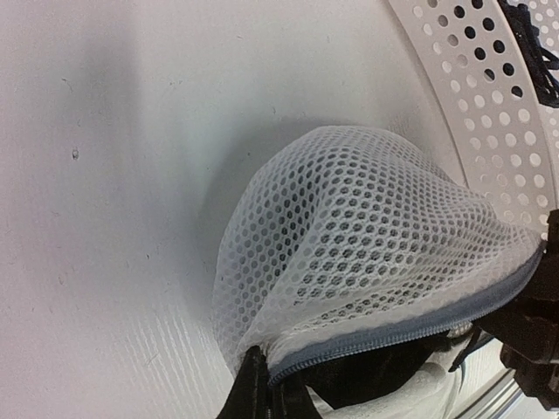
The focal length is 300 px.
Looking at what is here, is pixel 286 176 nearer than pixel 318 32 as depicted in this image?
Yes

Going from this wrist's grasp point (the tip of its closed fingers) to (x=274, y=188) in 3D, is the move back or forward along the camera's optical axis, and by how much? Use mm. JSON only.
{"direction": "forward", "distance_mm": 26}

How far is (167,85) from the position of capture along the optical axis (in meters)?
0.141

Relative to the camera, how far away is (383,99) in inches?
7.07

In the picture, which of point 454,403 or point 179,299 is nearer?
point 179,299

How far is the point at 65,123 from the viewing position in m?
0.126

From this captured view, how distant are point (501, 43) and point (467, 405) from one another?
1.175 ft

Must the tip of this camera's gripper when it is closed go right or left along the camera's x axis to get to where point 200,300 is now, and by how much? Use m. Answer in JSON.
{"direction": "left", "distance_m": 0.037}

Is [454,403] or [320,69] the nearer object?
[320,69]

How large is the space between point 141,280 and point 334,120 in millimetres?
139

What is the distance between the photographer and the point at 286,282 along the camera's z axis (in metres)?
0.089

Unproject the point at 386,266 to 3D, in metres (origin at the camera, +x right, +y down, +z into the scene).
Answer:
(0.034, 0.018, 0.083)

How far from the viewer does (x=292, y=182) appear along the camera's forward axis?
0.372ft

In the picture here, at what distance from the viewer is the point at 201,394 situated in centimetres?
15.1

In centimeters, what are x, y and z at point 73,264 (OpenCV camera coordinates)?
(-10.3, 3.1, 13.0)

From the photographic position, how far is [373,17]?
0.579ft

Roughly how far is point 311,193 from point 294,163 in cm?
1.7

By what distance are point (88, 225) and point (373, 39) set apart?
21.0 cm

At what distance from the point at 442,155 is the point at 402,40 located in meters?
0.092

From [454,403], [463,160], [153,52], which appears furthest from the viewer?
[454,403]

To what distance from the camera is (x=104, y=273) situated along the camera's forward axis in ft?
0.444

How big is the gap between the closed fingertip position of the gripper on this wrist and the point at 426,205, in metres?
0.076

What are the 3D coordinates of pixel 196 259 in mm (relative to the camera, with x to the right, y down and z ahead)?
(-39, 28, 149)

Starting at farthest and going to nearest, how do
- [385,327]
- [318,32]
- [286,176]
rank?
[318,32], [286,176], [385,327]

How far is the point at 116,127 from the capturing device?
13.4 cm

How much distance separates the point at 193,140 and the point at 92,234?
0.234 ft

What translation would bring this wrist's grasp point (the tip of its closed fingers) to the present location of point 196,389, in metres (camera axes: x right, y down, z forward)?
(-0.044, 0.058, 0.058)
